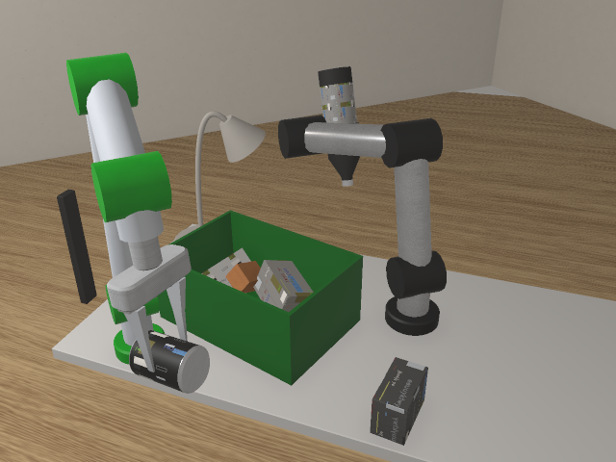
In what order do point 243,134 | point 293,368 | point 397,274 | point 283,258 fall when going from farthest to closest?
point 243,134, point 283,258, point 397,274, point 293,368

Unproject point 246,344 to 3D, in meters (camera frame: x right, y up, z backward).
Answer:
(-0.124, -0.230, -1.214)

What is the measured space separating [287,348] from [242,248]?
1.244ft

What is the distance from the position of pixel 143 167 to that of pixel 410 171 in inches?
23.95

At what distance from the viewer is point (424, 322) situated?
1304 mm

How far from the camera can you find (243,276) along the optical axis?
129.9cm

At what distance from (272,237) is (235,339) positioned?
0.936ft

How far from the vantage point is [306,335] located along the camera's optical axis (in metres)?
1.174

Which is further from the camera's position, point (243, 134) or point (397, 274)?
point (243, 134)

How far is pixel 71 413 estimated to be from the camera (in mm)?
2046

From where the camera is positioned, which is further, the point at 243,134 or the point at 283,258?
the point at 243,134

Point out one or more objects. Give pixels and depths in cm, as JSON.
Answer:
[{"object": "bottle", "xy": [339, 112], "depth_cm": 157.1}, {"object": "box", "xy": [398, 400], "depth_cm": 103.5}, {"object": "block", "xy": [243, 276], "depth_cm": 129.7}]

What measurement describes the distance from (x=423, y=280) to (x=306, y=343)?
281 mm

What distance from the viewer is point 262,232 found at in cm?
142.8

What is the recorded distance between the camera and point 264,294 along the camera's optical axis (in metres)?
1.290

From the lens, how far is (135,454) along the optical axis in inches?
74.59

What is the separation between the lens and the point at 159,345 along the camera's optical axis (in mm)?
910

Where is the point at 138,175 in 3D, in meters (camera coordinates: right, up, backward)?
(-0.223, 0.073, -0.774)
